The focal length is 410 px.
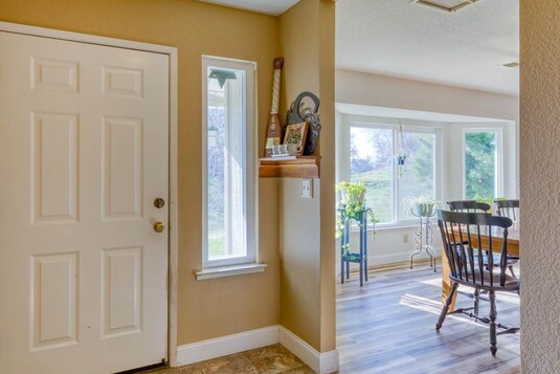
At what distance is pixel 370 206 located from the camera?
5.30 m

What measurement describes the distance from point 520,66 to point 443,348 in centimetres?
211

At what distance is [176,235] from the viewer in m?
2.59

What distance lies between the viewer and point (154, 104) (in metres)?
2.53

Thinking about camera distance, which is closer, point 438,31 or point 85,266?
point 85,266

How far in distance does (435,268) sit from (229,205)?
11.3ft

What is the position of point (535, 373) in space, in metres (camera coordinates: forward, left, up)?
(1.25, -0.81, -0.59)

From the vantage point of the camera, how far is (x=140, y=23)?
2.52 meters

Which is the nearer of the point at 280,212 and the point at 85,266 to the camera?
the point at 85,266

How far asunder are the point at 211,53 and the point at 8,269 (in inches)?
67.1

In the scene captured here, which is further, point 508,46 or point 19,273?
point 508,46

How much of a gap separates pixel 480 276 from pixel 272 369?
59.8 inches

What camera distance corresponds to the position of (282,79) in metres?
2.85

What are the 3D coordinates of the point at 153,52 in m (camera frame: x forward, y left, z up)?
(2.53, 0.77, 0.81)

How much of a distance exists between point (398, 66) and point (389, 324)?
2484 millimetres

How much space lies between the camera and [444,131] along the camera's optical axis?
5.81 meters

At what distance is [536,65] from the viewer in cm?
126

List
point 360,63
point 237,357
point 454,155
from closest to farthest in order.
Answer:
point 237,357, point 360,63, point 454,155

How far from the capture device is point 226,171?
2.80 metres

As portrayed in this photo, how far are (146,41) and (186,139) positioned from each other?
24.9 inches

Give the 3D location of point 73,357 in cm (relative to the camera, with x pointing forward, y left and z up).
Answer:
(236, 116, -96)

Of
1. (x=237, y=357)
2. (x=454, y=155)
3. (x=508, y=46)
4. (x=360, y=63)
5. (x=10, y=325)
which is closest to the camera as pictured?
(x=10, y=325)

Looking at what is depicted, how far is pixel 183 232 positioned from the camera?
2627 mm
